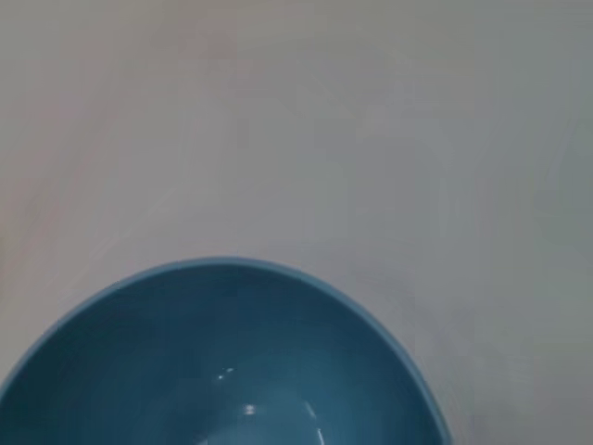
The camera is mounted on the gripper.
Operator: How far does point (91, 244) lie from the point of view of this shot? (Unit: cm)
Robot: Around 28.5 centimeters
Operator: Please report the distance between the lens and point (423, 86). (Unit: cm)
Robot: Around 30.8 centimeters
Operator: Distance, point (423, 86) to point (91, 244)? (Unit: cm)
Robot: Around 19.4 centimeters
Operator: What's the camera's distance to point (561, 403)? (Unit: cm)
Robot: Around 22.5 centimeters
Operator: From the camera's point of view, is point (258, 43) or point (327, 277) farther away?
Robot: Point (258, 43)
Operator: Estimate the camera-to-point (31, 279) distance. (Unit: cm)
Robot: Around 28.0 centimeters
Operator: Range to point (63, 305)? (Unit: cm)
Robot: Around 27.1 centimeters
